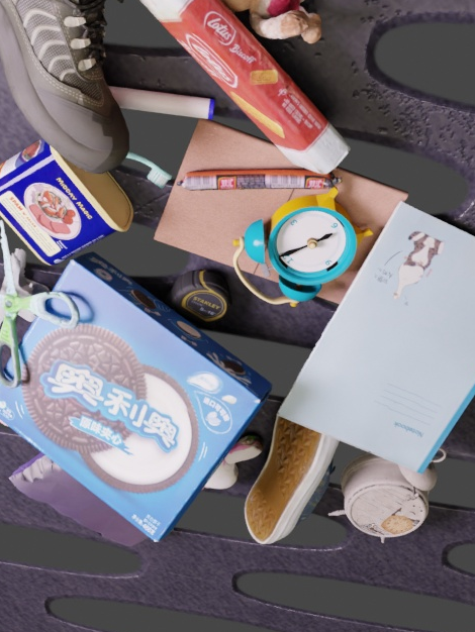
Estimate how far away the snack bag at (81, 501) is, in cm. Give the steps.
Edges: (25, 463), (130, 546)
Real size ≈ 15.9 cm
Apparent size = √((130 - 25)² + (546 - 463)²) = 134 px
Focal length ≈ 930 px
Distance = focal length × real size / apparent size = 930 × 15.9 / 134 = 110.4 cm
